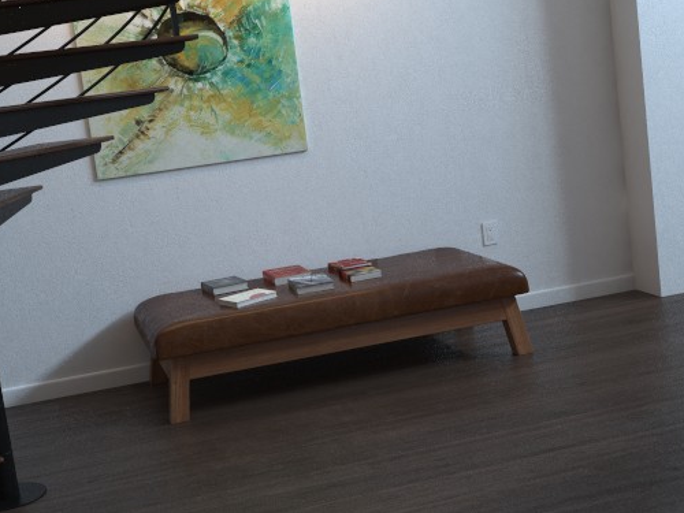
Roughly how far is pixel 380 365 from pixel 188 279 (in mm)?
1117

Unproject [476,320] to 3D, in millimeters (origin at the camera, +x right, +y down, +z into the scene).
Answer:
(647, 308, 5808)

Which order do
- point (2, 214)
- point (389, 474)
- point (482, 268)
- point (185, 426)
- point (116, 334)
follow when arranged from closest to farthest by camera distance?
point (389, 474) → point (2, 214) → point (185, 426) → point (482, 268) → point (116, 334)

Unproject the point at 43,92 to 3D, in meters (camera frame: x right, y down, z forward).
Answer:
(-1.33, -0.73, 5.42)

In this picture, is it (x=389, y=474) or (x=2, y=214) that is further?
(x=2, y=214)

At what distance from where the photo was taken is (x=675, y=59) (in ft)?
21.5

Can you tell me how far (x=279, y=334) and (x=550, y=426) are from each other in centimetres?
138

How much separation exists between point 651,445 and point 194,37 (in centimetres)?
232

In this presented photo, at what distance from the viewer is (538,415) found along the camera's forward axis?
193 inches

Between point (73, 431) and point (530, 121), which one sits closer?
point (73, 431)

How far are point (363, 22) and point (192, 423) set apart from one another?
2326mm

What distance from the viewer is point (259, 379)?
603cm

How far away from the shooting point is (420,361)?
5973mm

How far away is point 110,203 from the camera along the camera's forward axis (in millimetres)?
6146

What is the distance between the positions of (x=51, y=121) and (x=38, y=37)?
4.39ft

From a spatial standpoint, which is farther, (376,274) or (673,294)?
(673,294)

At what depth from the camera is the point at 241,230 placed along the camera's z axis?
6.34 metres

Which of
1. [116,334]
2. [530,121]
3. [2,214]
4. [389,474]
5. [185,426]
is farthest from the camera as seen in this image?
[530,121]

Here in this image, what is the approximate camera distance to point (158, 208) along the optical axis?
6214mm

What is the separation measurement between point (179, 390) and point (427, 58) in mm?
2289

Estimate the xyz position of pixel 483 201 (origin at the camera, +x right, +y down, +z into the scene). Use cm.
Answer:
(78, -30, 668)

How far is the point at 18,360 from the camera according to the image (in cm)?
612

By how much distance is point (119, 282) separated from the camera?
6.21m
